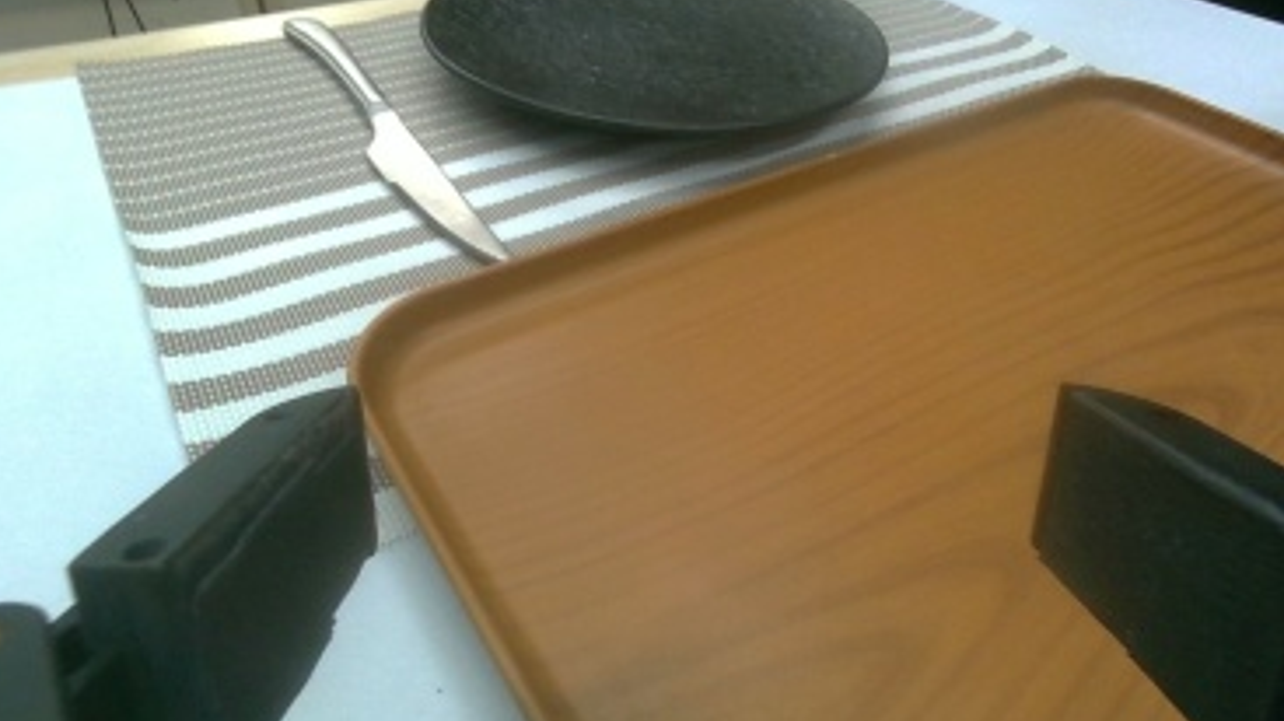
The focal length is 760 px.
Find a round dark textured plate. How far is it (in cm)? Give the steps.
Pixel: (662, 43)
Opposite edges: (428, 42), (883, 42)
Span in pixels = 883 - 428 = 455 px
Real span ≈ 20.1 cm
Depth = focal length × real span / span in pixels = 760 × 20.1 / 455 = 33.6 cm
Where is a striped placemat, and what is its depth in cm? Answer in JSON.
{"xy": [278, 239], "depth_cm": 24.7}
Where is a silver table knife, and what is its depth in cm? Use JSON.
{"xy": [400, 155], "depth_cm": 29.0}
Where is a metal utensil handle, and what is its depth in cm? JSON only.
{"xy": [306, 29], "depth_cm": 35.7}
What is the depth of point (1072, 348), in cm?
22.8
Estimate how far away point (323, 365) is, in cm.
20.9
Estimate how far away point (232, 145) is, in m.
0.289
